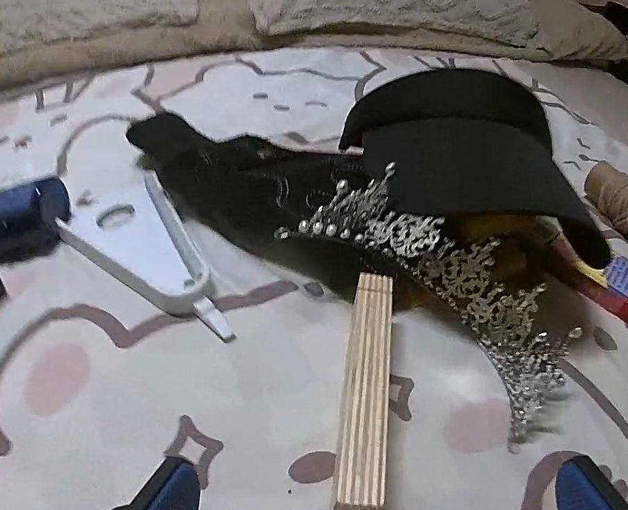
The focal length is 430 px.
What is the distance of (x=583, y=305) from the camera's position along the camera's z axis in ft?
0.842

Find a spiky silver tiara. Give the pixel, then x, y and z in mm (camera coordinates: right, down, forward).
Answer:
(448,272), at (79, 9, 246)

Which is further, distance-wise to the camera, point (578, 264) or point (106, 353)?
point (578, 264)

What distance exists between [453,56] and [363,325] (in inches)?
29.08

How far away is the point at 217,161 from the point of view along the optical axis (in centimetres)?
29.6

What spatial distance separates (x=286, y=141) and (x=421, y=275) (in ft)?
0.686

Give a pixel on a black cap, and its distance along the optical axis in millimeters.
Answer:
(461,154), 233 millimeters

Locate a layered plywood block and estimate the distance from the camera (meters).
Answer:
(367,397), 0.163 meters

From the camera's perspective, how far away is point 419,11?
2.475 feet

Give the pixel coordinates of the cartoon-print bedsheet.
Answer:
(30, 418)

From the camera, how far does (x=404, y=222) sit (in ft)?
0.780

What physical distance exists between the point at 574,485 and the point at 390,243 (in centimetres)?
17.8

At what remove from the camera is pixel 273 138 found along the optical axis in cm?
39.9

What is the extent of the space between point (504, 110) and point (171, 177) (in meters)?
0.232

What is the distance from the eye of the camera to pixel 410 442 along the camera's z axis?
17.7 cm

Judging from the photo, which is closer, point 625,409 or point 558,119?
point 625,409

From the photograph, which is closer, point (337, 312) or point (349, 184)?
point (337, 312)

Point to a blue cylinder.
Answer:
(23, 209)

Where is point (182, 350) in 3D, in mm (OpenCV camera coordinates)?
(-70, 47, 214)

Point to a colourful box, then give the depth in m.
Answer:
[622, 282], 0.259 m

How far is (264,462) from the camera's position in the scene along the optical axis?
0.168m

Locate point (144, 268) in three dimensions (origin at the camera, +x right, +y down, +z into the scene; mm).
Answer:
(-107, 5, 255)

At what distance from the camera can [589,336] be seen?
235mm
